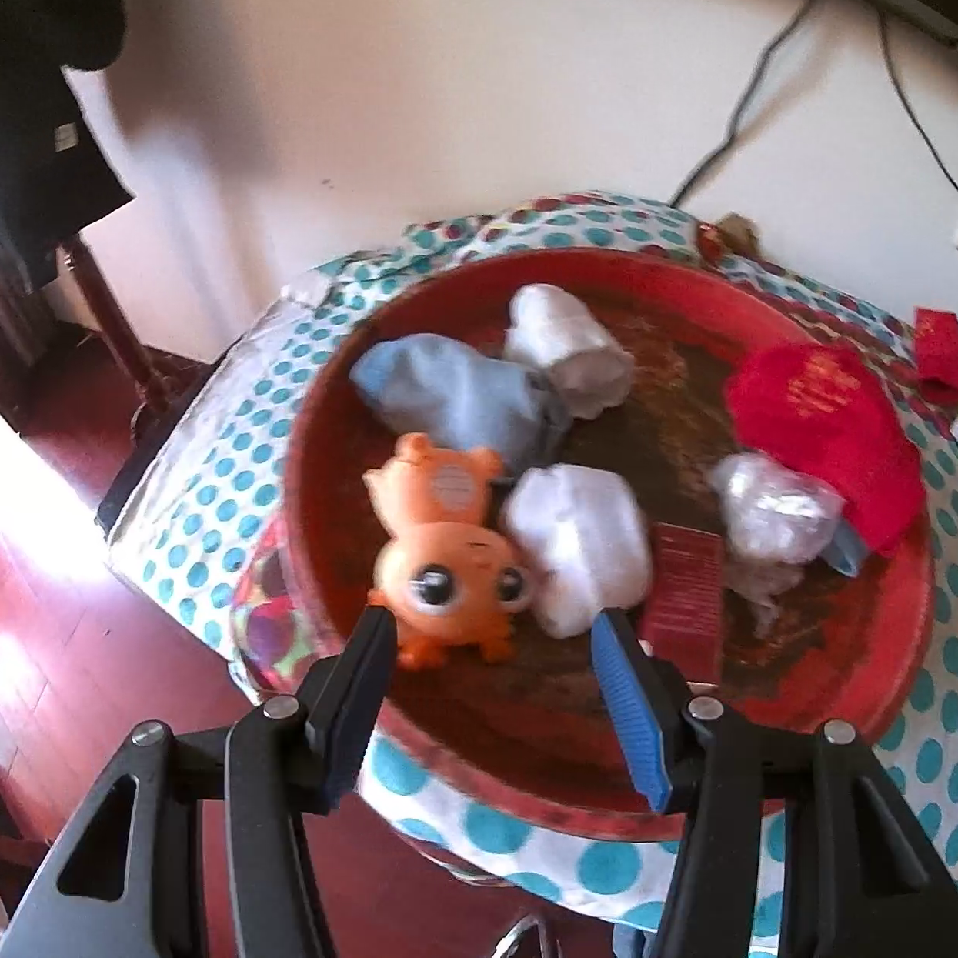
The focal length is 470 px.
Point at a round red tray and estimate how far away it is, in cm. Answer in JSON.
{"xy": [519, 733], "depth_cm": 15.9}
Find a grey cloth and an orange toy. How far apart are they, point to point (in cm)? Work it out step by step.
Grey cloth: at (425, 382), depth ≈ 21.1 cm
Orange toy: at (425, 483), depth ≈ 16.8 cm
Offset across the image ≈ 4.7 cm
Depth offset = 21.1 - 16.8 = 4.3 cm
Total distance = √(offset across the image² + depth offset²) = √(4.7² + 4.3²) = 6.4 cm
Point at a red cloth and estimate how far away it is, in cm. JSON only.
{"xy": [806, 404], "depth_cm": 15.6}
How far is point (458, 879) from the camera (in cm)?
53.0
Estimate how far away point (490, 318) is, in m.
0.288
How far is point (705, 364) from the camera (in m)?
0.276
